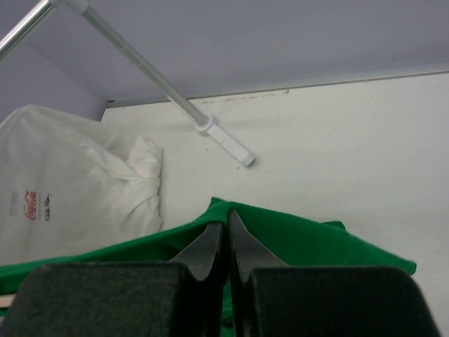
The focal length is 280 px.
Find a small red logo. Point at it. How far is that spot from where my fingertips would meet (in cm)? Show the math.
Where the fingertips would meet: pixel (227, 206), depth: about 14.9 cm
Small red logo: pixel (30, 194), depth: about 55.8 cm
Ahead = object depth - fingertip depth = 55.8 - 14.9 = 40.9 cm
Right of the fingertips: about -40.7 cm
Down from the fingertips: about 2.7 cm
Straight-line distance = sqrt(ahead^2 + right^2 + down^2) = sqrt(40.9^2 + (-40.7)^2 + 2.7^2) = 57.8 cm
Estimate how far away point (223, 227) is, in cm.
11.5
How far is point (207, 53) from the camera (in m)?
0.667
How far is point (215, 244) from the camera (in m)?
0.094
